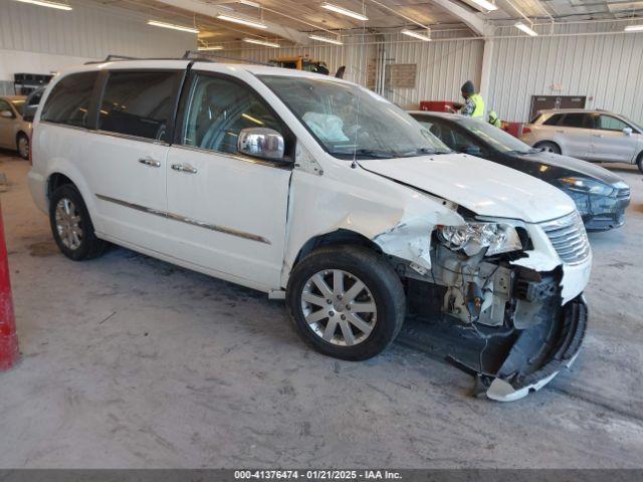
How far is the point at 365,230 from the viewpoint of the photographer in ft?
8.96

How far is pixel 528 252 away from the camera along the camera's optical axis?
8.85ft

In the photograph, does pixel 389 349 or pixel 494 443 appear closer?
pixel 494 443

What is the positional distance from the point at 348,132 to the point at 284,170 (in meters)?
0.56

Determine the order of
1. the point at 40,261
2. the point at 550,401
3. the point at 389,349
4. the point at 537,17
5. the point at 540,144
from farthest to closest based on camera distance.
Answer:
the point at 537,17 > the point at 540,144 > the point at 40,261 > the point at 389,349 > the point at 550,401

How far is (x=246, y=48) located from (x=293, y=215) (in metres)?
25.7

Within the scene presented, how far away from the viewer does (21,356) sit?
115 inches

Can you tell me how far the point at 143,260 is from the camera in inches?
186

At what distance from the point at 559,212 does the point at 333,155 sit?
143 cm

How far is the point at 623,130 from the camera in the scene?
12.5 m

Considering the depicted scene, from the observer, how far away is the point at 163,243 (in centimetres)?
376

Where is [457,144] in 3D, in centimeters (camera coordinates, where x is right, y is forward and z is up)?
(172, 614, 122)

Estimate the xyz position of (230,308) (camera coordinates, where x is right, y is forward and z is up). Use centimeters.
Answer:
(-70, 373, -52)

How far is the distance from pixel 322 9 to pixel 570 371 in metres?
17.5

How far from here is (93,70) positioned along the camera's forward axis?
4277mm

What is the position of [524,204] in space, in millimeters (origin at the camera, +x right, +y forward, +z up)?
(1194, 2857, 215)

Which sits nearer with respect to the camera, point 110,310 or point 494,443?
point 494,443

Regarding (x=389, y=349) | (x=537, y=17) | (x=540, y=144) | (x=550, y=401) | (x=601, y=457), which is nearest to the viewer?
(x=601, y=457)

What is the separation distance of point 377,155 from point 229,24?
2044 cm

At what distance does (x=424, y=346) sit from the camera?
324 cm

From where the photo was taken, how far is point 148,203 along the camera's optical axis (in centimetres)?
376

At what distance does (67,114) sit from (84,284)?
5.18 feet

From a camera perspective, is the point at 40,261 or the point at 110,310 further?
the point at 40,261
